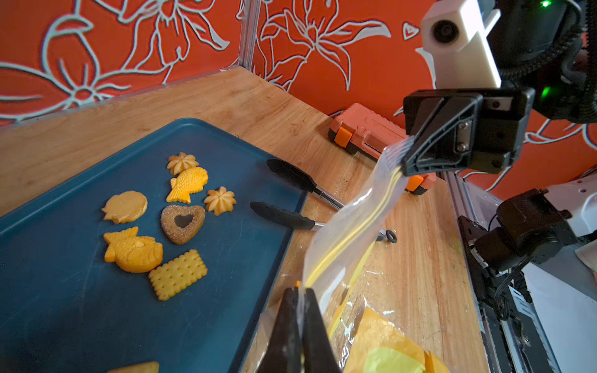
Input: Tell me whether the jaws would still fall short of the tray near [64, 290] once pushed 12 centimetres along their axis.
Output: no
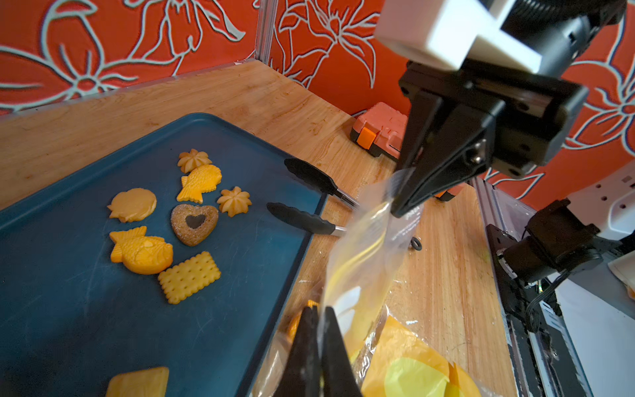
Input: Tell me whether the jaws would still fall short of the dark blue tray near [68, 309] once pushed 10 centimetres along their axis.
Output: no
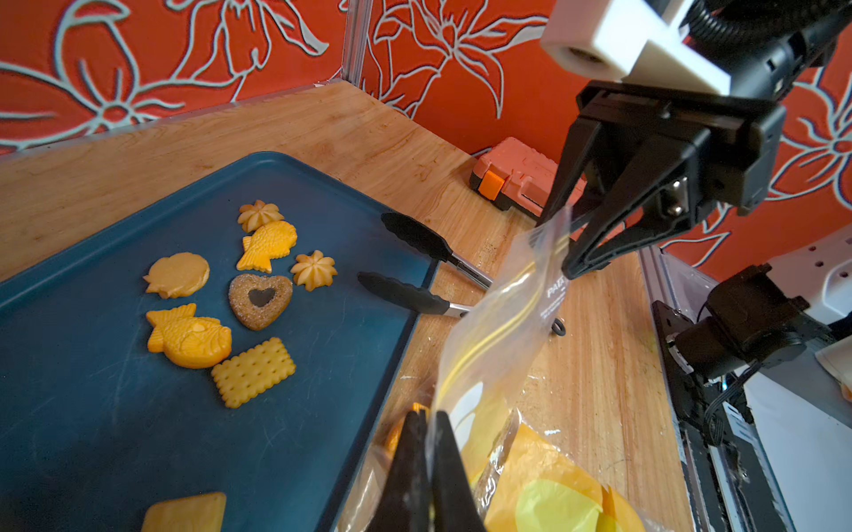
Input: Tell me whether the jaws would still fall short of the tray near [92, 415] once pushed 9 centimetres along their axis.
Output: no
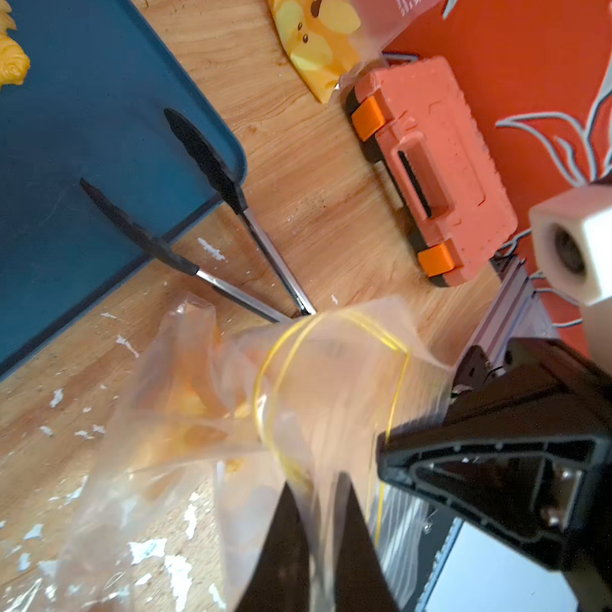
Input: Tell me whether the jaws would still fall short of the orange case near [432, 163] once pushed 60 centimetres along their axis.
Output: no
